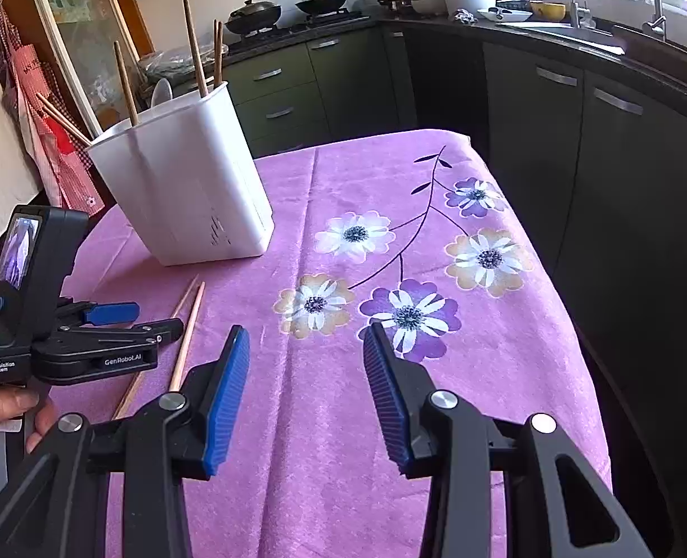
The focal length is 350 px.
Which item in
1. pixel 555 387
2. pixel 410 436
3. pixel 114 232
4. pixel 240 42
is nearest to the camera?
pixel 410 436

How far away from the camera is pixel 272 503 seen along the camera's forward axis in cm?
16.5

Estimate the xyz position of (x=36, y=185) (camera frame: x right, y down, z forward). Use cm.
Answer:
(-117.5, -34.0, 90.9)

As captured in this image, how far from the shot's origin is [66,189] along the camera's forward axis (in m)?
0.95

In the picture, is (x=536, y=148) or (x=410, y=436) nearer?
(x=410, y=436)

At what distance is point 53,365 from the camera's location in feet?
0.45

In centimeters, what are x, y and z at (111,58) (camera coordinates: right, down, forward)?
(-106.2, -102.3, 109.9)

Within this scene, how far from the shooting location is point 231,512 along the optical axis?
0.16 m

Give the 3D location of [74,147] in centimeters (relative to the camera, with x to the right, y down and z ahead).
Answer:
(-99.0, -47.9, 93.0)

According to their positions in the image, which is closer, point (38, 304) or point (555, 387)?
point (38, 304)

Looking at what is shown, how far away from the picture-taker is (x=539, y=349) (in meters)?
0.20

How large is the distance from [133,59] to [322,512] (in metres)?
2.08

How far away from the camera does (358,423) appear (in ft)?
0.64

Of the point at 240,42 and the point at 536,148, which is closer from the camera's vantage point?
the point at 536,148

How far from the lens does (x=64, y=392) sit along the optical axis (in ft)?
0.78

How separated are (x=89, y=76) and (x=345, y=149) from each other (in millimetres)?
1266

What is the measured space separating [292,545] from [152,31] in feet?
7.96

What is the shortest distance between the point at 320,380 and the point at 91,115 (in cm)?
128.7

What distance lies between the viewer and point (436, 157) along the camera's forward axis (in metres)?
0.39

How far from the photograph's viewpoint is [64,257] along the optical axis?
0.497ft

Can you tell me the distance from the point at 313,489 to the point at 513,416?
12.1 cm

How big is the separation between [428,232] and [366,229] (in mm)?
59

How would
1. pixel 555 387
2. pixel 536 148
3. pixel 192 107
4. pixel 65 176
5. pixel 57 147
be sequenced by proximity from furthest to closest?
pixel 65 176
pixel 57 147
pixel 536 148
pixel 192 107
pixel 555 387
